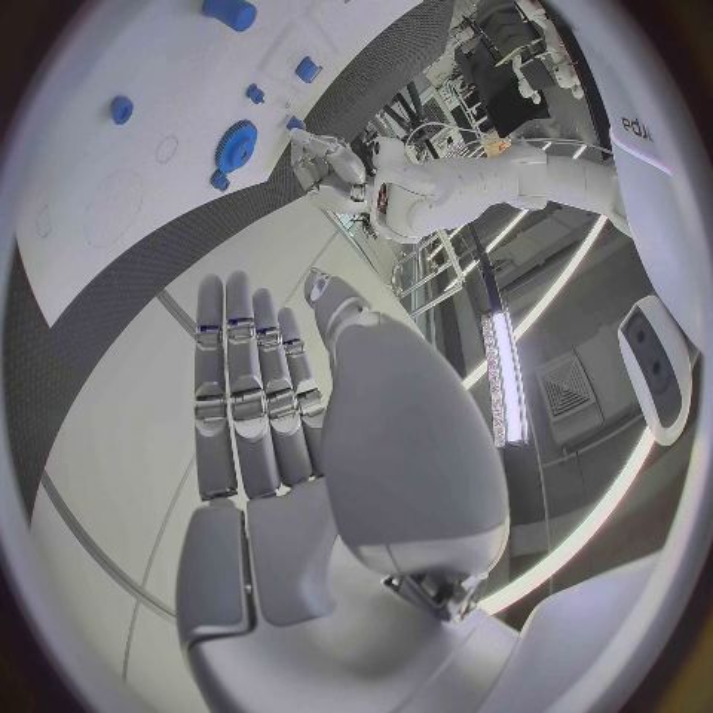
Query: depth check: point (201, 216) vs point (511, 354), which is farther
Result: point (511, 354)
Query: Which is further off, point (205, 217) or point (257, 208)?
Result: point (257, 208)
Query: the camera and point (505, 427) less than 40 inches apart? Yes or no?
Result: yes
